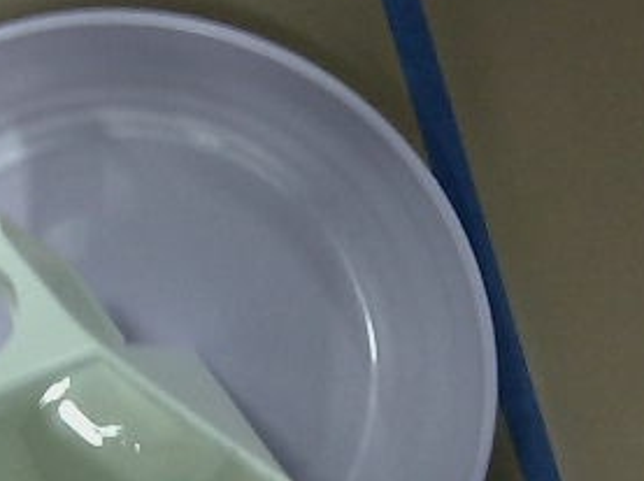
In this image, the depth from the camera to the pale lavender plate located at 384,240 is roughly 29.2 centimetres.
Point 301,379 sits 30.0 centimetres from the camera.
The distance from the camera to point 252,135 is 29.0 centimetres.
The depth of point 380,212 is 29.0 centimetres.
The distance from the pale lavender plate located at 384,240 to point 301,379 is 4.5 centimetres.
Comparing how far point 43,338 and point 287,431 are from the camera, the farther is point 287,431.
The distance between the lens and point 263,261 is 29.7 centimetres.
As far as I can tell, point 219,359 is 29.8 centimetres from the camera.
